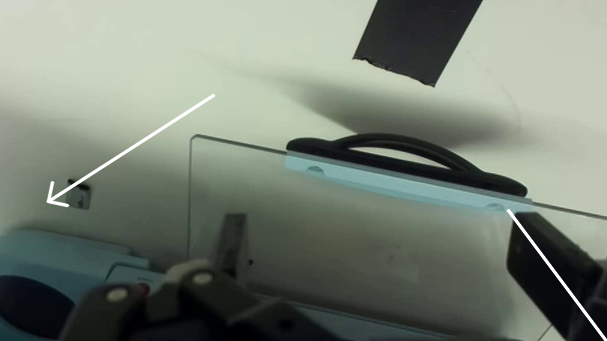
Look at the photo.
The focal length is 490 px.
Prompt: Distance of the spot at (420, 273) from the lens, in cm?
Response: ~37.0 cm.

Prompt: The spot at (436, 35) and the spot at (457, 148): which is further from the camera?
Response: The spot at (457, 148).

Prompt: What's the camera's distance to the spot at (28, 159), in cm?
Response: ~35.2 cm.

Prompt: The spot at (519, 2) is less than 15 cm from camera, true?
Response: No.

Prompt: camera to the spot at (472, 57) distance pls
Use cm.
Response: ~27.1 cm.

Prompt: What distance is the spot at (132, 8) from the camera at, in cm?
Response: ~27.5 cm.

